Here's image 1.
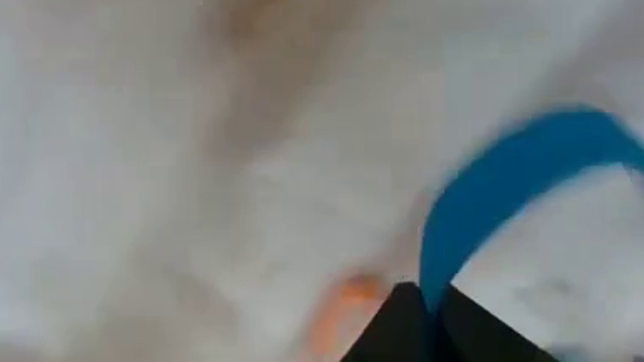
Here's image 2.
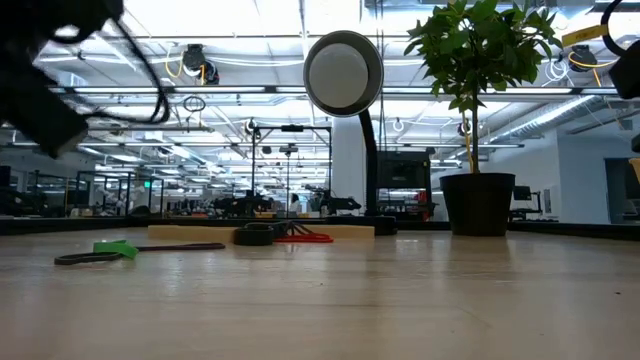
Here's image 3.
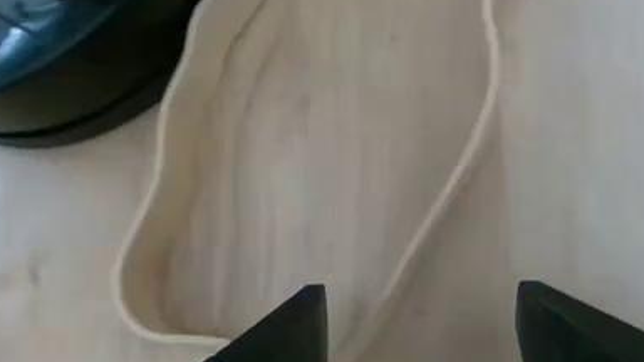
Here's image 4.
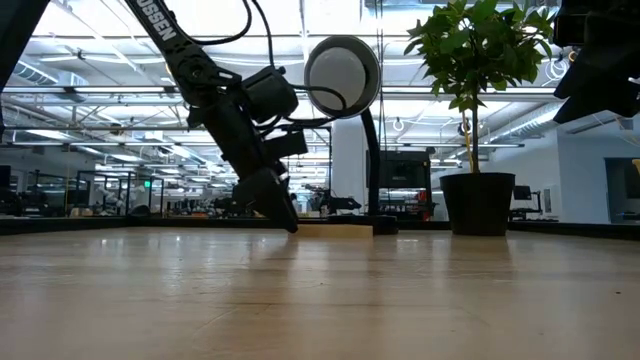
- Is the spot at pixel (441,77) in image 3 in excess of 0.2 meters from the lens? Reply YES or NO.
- NO
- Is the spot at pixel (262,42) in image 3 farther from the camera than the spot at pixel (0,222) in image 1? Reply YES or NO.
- YES
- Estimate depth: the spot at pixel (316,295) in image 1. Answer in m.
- ~0.148 meters
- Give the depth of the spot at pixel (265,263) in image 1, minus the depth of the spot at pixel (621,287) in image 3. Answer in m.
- 0.032 meters
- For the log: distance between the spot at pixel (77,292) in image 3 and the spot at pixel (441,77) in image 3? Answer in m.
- ~0.111 meters
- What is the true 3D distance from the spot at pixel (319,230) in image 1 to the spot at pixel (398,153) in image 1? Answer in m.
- ~0.028 meters
